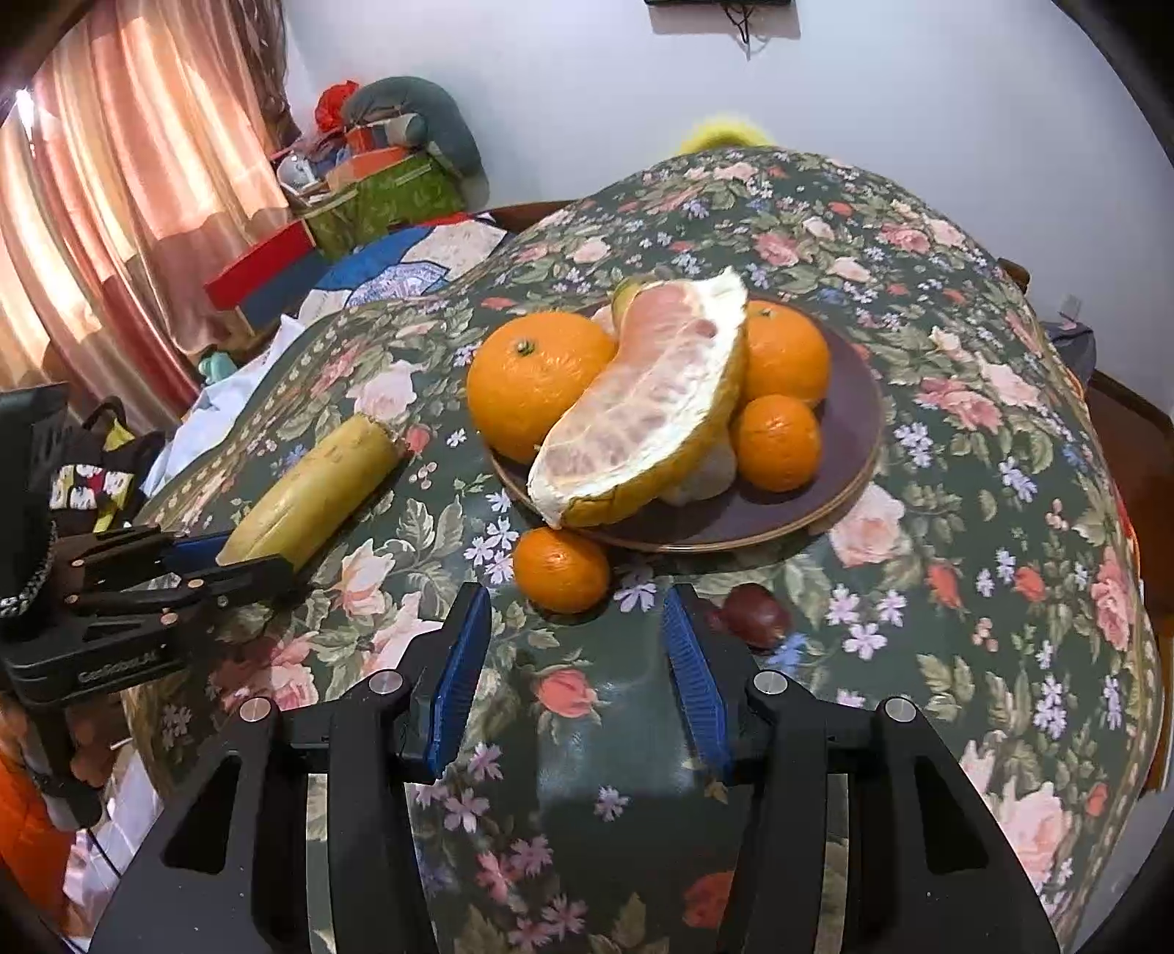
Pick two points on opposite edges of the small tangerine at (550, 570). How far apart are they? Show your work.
Real span: about 3.4 cm
Edges: (512, 565), (611, 580)
Span in pixels = sqrt((611 - 512)^2 + (580 - 565)^2) = 100 px
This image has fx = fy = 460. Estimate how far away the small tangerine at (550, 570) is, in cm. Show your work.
Depth = focal length * real span / span in pixels = 460 * 3.4 / 100 = 15.6 cm
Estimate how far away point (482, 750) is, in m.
0.125
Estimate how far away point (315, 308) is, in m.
0.811
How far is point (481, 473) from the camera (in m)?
0.212
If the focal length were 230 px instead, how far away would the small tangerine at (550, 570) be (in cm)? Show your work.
Depth = focal length * real span / span in pixels = 230 * 3.4 / 100 = 7.8 cm
